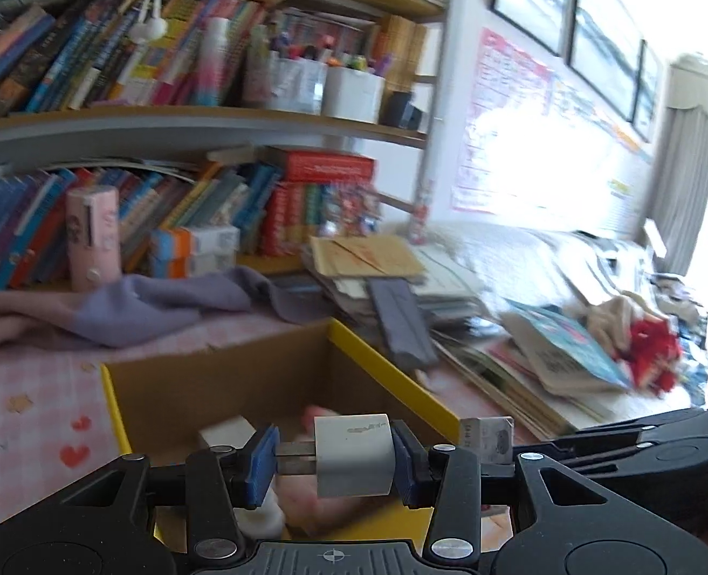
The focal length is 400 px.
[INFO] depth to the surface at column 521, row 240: 138.7 cm
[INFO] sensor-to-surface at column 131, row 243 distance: 61.3 cm
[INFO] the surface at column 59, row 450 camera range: 30.6 cm
